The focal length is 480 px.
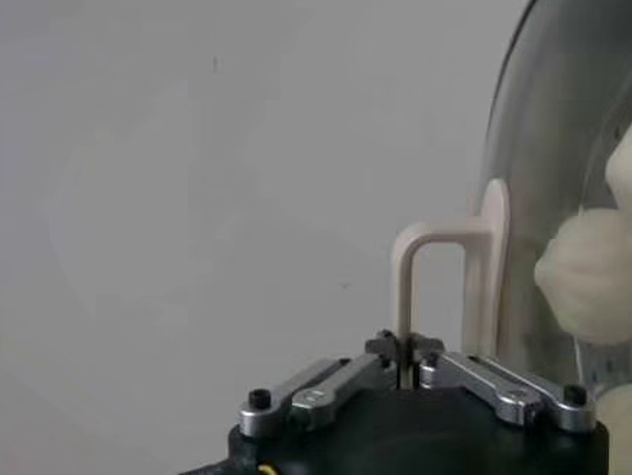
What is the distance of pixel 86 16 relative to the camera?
49.7 cm

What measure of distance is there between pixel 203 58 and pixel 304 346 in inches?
12.56

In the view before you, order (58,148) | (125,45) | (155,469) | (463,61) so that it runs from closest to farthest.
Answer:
1. (463,61)
2. (125,45)
3. (58,148)
4. (155,469)

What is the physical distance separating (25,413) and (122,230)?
0.846 ft

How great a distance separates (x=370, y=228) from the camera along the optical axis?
0.508 metres

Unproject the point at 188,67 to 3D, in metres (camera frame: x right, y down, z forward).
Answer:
(-0.124, -0.169, 0.490)

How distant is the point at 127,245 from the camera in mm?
544

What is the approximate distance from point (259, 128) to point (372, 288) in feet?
0.677

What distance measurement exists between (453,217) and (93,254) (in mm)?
394

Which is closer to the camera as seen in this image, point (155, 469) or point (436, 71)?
point (436, 71)

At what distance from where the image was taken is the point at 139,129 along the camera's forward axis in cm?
51.3

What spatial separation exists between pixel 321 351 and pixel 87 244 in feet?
0.926

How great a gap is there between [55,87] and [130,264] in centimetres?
19.6

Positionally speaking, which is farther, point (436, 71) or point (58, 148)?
point (58, 148)

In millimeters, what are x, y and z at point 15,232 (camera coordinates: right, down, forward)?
(-327, -6, 564)

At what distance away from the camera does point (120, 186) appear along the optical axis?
53.1 cm

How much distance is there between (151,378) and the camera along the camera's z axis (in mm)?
570

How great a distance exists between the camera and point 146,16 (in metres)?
0.484

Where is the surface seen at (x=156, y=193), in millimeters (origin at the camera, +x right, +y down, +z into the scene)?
(-164, -46, 522)

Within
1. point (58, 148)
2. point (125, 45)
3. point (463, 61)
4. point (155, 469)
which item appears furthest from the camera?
point (155, 469)

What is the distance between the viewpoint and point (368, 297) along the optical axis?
20.59 inches

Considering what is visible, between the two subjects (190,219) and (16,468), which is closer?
(190,219)

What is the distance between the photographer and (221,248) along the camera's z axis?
0.526m
